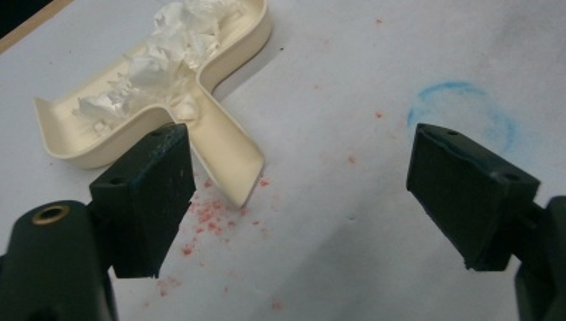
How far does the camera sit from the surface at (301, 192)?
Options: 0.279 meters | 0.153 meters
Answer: 0.153 meters
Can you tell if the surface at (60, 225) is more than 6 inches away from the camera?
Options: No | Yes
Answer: No
